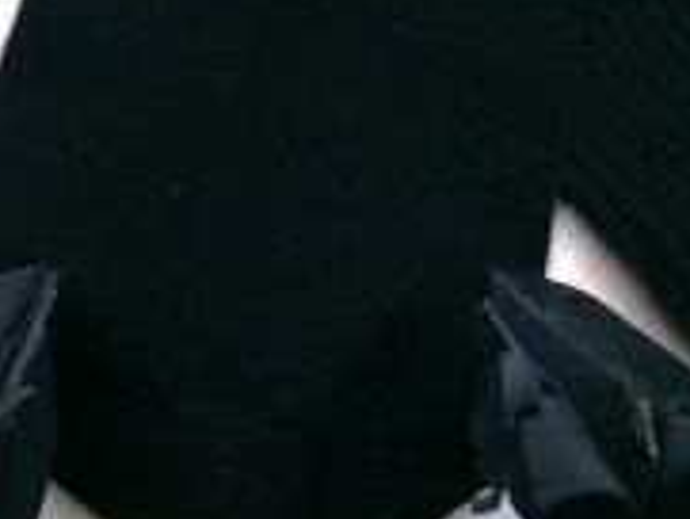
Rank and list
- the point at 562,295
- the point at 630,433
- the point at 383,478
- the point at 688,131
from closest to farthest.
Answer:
the point at 630,433
the point at 562,295
the point at 383,478
the point at 688,131

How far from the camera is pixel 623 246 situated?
130mm

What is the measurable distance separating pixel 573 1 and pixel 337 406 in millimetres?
74

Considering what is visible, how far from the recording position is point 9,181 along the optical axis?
116mm

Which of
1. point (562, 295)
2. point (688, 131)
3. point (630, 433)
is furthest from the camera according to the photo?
point (688, 131)

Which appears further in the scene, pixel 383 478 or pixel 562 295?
pixel 383 478

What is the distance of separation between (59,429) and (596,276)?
8.0 cm

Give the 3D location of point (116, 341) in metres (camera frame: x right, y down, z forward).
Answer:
(-0.028, 0.010, 0.098)

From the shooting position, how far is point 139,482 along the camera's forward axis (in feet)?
0.353

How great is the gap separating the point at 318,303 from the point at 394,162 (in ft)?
0.081

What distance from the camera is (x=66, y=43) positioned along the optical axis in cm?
12.3

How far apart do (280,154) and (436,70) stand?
27 millimetres

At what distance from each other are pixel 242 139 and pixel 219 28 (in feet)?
0.062

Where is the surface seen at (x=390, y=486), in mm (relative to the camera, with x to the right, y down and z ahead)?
(6, 31, 114)

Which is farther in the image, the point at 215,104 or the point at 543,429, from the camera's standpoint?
the point at 215,104

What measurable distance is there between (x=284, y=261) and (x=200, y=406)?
0.024 m

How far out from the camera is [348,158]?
0.126 m

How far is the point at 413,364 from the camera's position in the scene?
10.4 centimetres

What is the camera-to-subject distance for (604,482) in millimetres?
75

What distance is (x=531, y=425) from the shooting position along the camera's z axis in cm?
8.5

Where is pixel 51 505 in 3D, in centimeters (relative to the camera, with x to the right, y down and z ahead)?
(-4.0, 3.3, 10.6)

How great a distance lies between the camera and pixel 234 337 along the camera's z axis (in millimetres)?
115

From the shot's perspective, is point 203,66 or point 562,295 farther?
point 203,66
